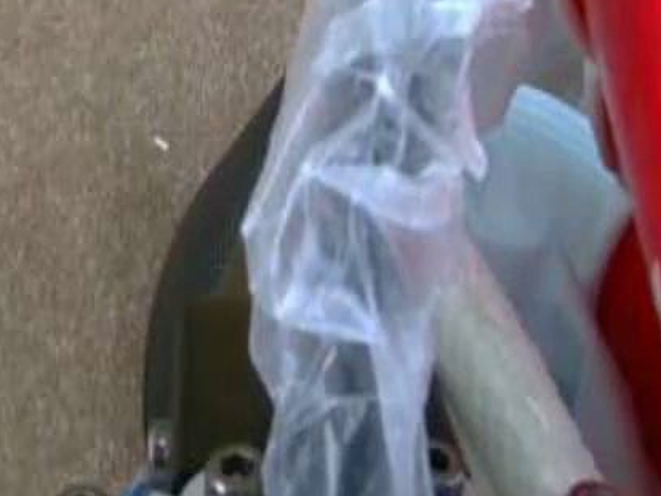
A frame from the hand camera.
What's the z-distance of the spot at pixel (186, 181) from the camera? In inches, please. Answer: Approximately 15.9 inches.
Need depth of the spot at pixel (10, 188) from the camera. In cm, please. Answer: Approximately 36.5 centimeters.
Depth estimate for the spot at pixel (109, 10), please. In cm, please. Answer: Approximately 40.5 centimeters.
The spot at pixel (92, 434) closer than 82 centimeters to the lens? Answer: Yes.
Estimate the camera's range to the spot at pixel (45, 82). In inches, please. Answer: Approximately 15.1 inches.
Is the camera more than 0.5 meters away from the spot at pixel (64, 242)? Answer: No.
